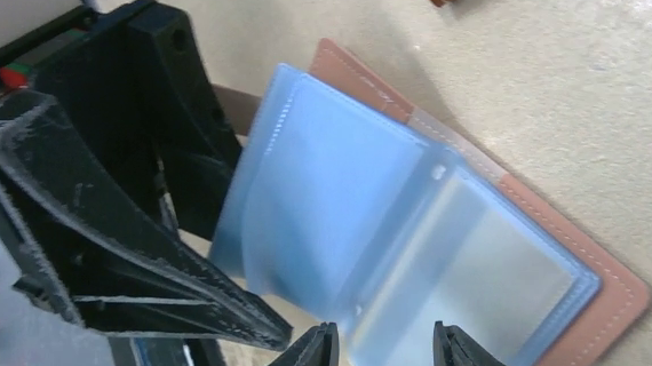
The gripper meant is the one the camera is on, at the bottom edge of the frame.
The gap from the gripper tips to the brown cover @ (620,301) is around 7.2 cm.
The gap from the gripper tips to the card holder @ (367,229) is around 5.5 cm.
